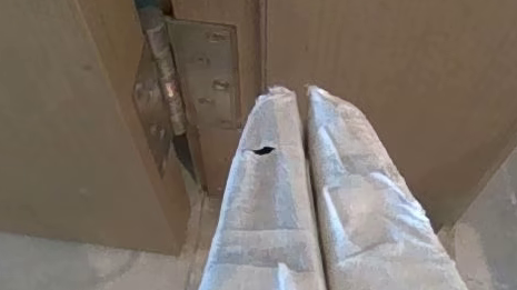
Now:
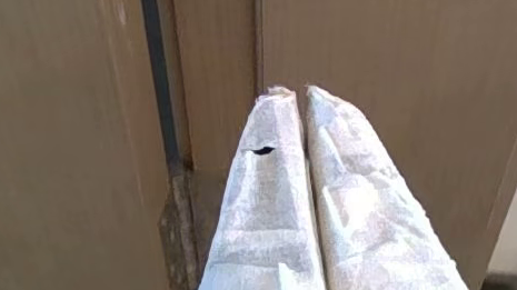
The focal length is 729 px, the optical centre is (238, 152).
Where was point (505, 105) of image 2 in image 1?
out of view
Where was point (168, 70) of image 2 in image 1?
out of view
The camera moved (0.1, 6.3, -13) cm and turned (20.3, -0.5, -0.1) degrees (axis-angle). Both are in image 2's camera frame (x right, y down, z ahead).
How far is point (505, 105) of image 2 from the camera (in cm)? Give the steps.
In image 1: out of view, so can't triangulate
Depth by eye ≈ 46.6 cm
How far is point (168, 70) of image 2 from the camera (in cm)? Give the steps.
In image 1: out of view, so can't triangulate
Depth by eye ≈ 50.0 cm
